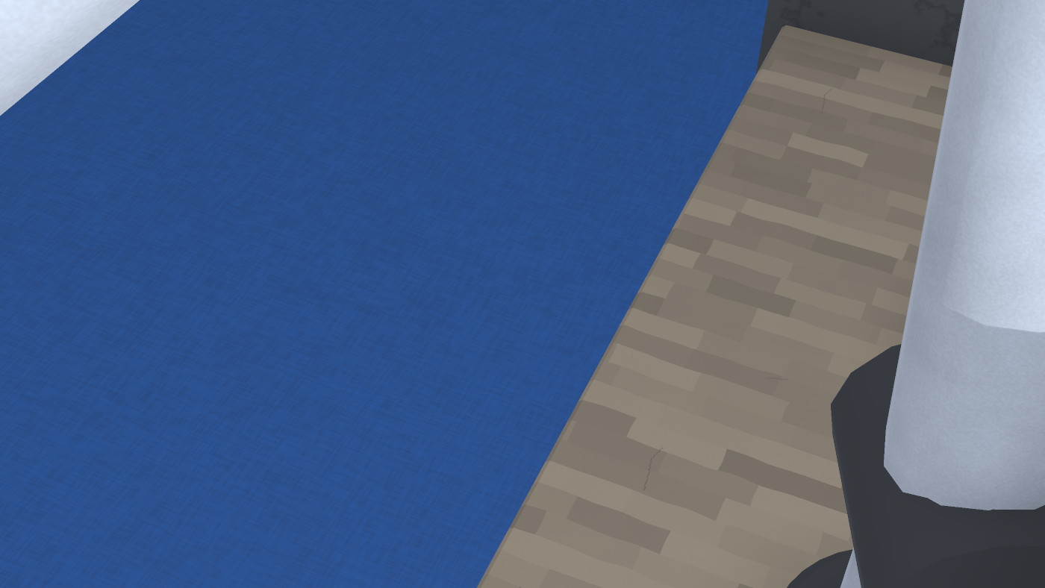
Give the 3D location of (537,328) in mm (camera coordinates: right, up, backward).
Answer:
(20, -47, -1846)

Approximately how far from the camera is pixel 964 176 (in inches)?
10.99

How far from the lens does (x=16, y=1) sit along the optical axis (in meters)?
0.15

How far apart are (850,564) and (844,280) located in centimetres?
21.6

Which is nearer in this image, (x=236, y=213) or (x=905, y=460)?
(x=905, y=460)

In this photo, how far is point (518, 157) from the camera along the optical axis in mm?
2104

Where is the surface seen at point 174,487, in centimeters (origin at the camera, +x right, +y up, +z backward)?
(-42.5, -23.6, -165.0)

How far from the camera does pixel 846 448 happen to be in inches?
15.14

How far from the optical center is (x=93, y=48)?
2291 millimetres

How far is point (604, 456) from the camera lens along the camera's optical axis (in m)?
0.53

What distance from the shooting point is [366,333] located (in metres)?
1.84

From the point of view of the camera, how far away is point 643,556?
1.635 feet

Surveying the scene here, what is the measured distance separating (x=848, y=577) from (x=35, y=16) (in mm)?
324

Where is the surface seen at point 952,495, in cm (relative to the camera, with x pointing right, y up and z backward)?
(10.8, -5.0, -33.8)

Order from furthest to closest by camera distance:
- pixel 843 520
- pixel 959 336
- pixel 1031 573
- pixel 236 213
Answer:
pixel 236 213 → pixel 843 520 → pixel 1031 573 → pixel 959 336

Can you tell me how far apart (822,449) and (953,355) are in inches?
9.10

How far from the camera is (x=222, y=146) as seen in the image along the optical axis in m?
2.11

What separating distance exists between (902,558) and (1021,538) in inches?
1.15

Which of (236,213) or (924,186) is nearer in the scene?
(924,186)

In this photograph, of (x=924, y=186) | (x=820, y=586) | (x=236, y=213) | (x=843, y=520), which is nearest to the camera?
(x=820, y=586)

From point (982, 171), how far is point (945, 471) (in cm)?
9.3

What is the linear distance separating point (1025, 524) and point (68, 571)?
1416 mm
